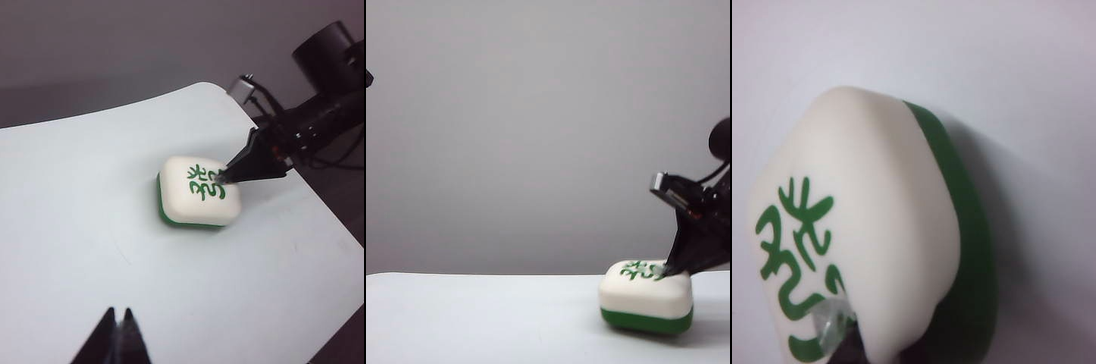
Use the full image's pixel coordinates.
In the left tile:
Input: gripper to the foam mahjong located at (198, 192): go left or go right? Tell me briefly.
Output: Right, no doubt.
Input: Along the line the hand is pointing, how far ahead of the fingertips does the foam mahjong located at (198, 192) lie? Answer in m. No need to be exact. Tell me briefly.
Output: The foam mahjong located at (198, 192): 0.30 metres.
